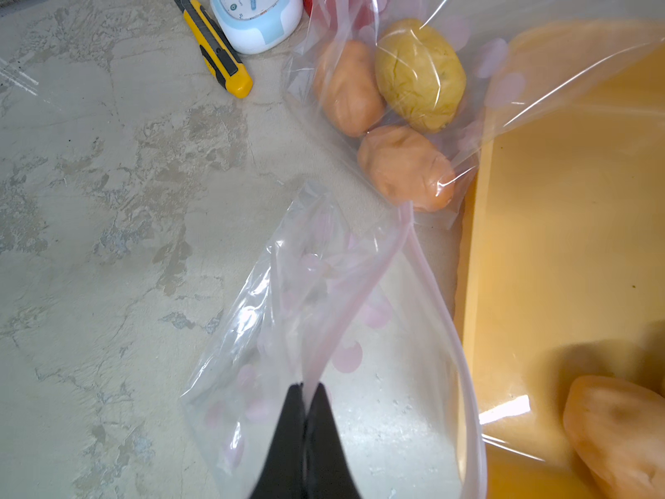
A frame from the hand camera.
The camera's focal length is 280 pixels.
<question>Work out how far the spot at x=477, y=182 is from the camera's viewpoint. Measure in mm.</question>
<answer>The spot at x=477, y=182 sits about 225 mm away.</answer>
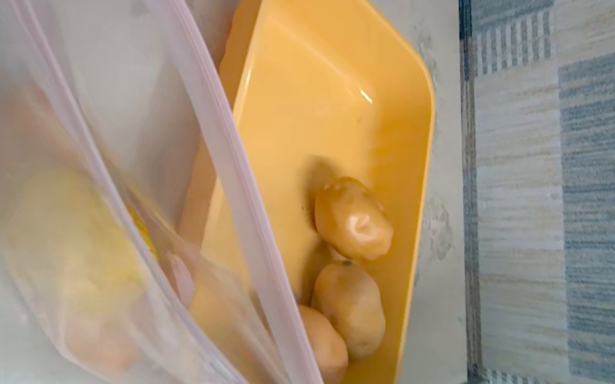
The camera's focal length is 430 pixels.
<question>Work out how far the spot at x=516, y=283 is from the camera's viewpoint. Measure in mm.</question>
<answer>The spot at x=516, y=283 sits about 714 mm away.</answer>
